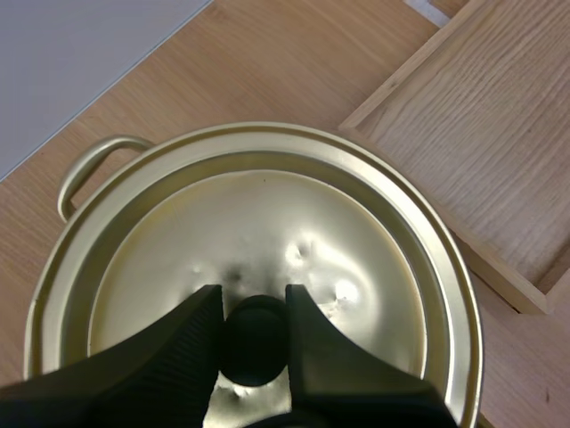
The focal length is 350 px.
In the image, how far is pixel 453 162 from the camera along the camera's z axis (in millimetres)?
224

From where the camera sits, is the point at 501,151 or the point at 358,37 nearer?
the point at 501,151

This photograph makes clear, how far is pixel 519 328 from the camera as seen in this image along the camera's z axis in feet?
0.69

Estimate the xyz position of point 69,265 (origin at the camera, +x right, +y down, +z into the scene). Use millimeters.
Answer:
(-87, 20, 134)

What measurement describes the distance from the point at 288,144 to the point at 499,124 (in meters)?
0.17

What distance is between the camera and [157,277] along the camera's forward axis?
0.470ft

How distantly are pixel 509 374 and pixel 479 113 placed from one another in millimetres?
166

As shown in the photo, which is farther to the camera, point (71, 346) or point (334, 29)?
point (334, 29)

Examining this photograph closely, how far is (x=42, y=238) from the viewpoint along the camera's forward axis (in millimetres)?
229

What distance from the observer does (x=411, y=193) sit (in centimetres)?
14.9

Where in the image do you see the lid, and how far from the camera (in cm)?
(294, 223), 14.8 cm

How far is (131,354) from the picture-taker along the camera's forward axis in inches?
2.87

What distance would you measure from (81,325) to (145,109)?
0.16 meters

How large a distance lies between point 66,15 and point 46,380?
303mm

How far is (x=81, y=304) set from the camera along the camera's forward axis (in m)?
0.14

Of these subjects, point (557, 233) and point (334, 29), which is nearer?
point (557, 233)

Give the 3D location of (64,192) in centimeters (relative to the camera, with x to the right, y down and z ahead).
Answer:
(-9.2, -0.9, 14.0)

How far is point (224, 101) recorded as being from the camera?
24.7cm

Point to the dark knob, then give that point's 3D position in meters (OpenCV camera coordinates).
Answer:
(253,343), at (-0.012, 0.042, 0.112)
